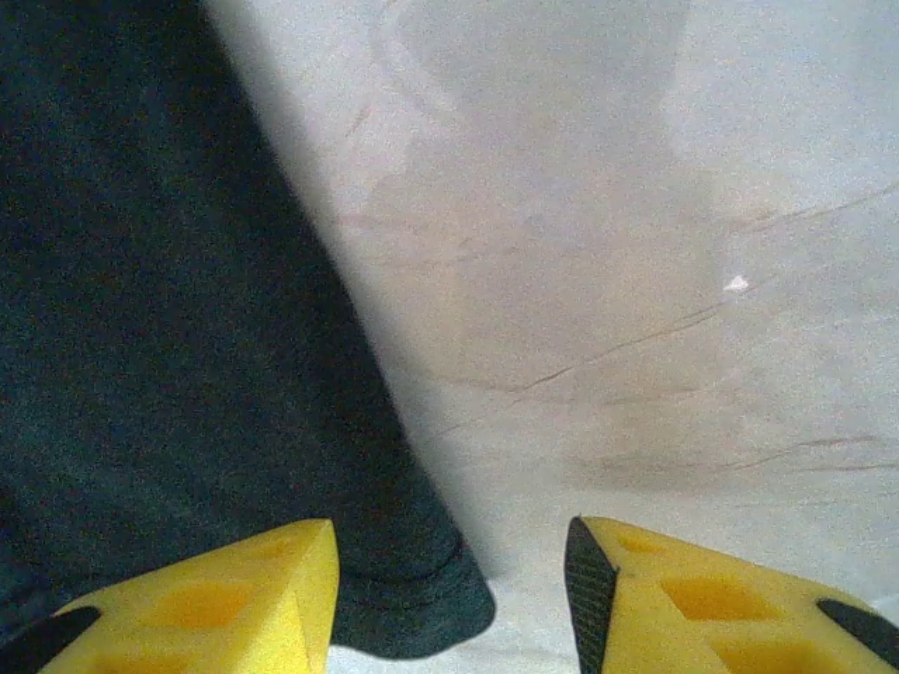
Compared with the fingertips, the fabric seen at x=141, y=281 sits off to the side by 58 millimetres to the left.
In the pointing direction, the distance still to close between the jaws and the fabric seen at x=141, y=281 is 29 millimetres.
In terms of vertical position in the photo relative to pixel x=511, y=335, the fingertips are further down.
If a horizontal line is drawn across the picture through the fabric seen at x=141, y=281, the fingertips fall below it.
